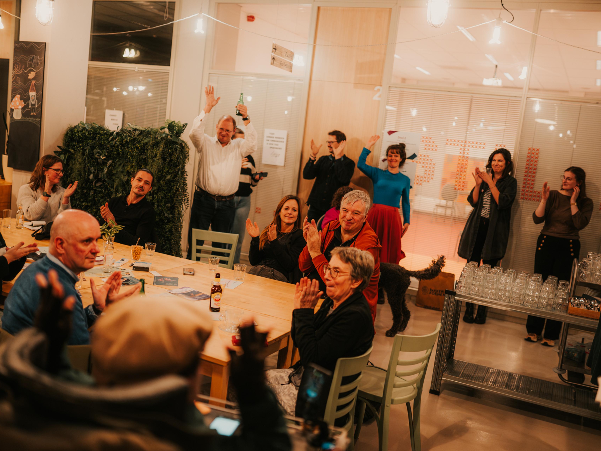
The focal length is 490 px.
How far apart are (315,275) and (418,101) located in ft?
11.1

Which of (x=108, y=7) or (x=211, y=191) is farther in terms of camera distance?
(x=108, y=7)

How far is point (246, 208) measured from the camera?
624 centimetres

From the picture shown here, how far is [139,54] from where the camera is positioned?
7.16m

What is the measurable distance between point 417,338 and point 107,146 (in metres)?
4.51

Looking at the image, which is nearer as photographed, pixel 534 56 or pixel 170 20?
pixel 534 56

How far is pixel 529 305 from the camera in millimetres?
3717

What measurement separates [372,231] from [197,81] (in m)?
4.49

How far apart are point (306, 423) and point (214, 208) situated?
4.60m

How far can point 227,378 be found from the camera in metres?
2.32

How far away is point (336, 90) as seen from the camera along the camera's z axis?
6.36 meters

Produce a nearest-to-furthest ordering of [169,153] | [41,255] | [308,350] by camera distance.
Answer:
[308,350] → [41,255] → [169,153]

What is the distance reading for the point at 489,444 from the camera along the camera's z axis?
3201 mm

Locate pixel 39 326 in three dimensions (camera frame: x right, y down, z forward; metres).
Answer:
(-0.54, 0.21, 0.99)

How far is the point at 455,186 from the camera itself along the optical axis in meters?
6.06

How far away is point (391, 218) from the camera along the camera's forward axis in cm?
567

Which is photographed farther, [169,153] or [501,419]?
[169,153]

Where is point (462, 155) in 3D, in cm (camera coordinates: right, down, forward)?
(198, -86, 602)

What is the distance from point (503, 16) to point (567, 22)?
68 cm

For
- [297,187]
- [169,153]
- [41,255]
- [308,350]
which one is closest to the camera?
[308,350]

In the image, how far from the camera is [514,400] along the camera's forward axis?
3.96 meters

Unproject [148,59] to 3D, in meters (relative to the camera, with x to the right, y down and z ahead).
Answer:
(-2.23, -2.44, 7.12)

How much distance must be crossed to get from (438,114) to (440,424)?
3.91 meters
